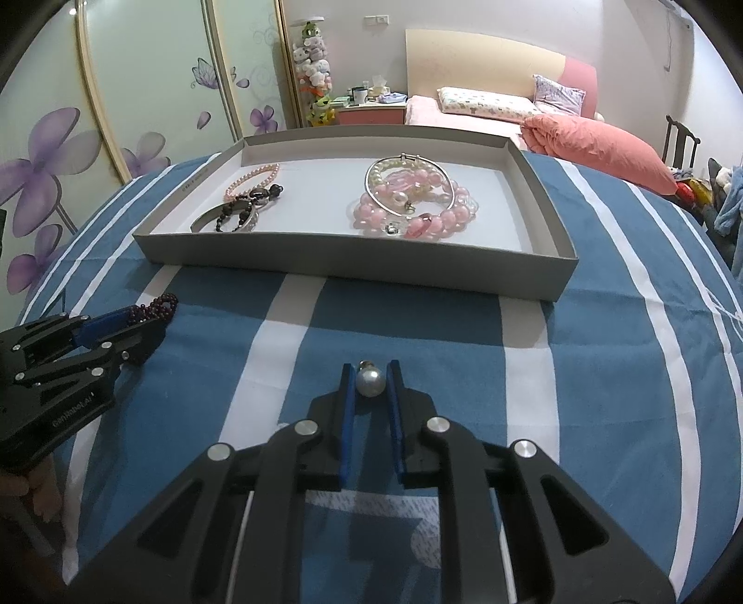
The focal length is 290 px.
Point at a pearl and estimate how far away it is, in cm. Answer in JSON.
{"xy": [370, 380], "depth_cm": 11.8}
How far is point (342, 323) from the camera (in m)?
0.15
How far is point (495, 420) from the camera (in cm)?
11.0
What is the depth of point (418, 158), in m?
0.25
